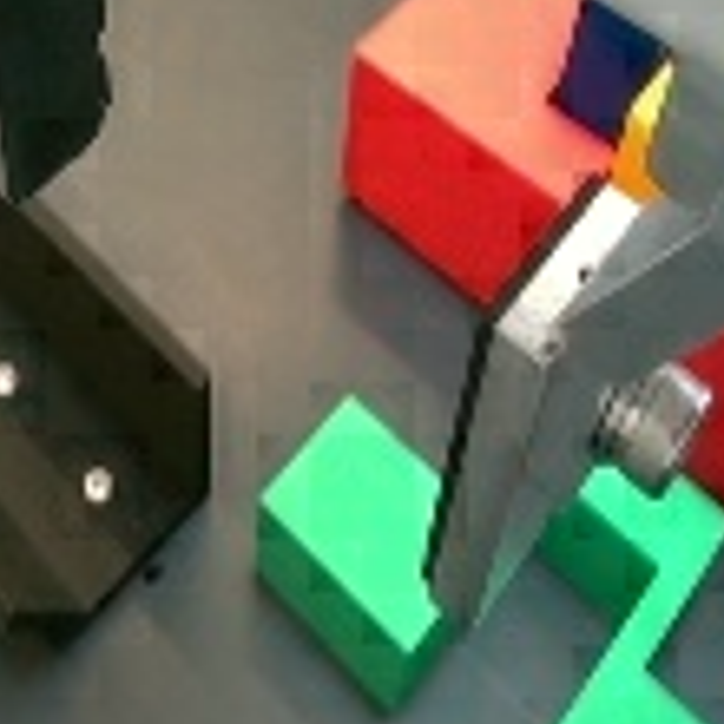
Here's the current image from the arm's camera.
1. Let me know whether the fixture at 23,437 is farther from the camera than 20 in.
Nope.
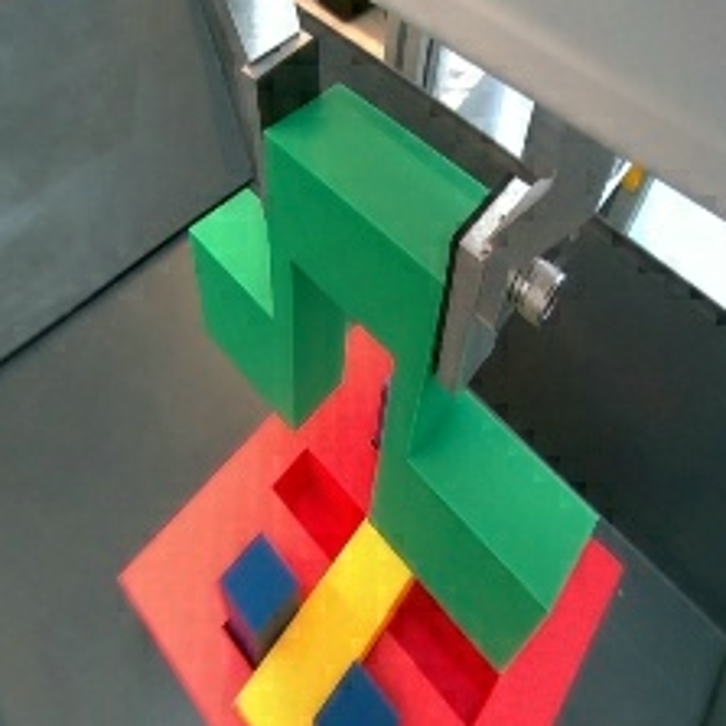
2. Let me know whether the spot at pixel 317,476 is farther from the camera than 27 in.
Nope.
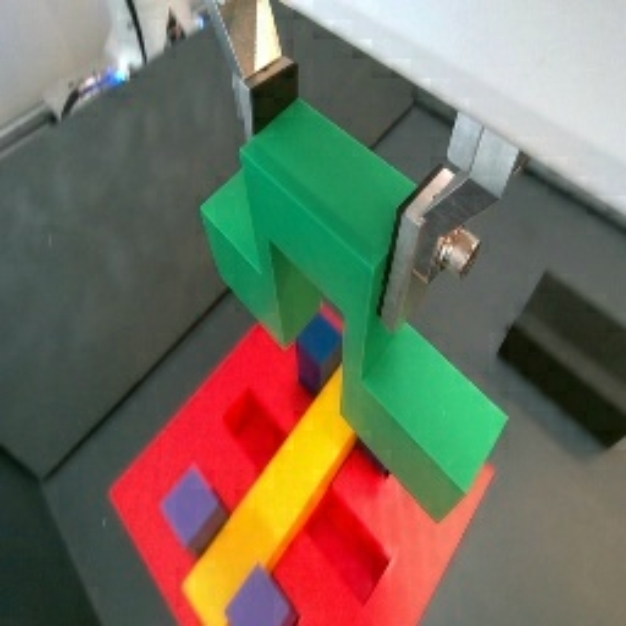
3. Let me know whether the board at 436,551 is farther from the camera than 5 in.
Yep.
